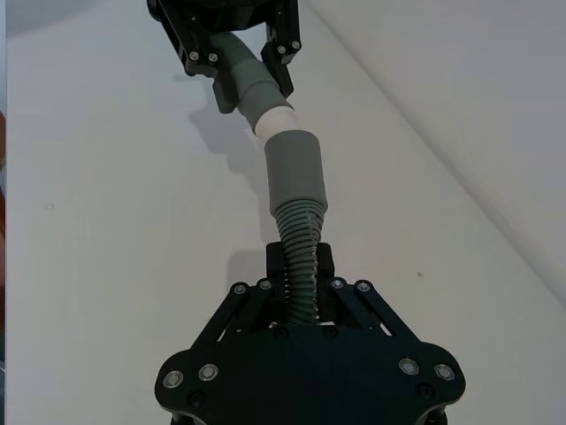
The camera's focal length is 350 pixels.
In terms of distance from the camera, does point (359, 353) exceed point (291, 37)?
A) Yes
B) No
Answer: B
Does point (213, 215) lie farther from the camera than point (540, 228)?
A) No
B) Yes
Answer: A
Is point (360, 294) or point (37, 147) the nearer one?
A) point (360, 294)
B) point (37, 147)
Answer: A
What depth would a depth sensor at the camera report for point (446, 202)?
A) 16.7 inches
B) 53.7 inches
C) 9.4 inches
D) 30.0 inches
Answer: A
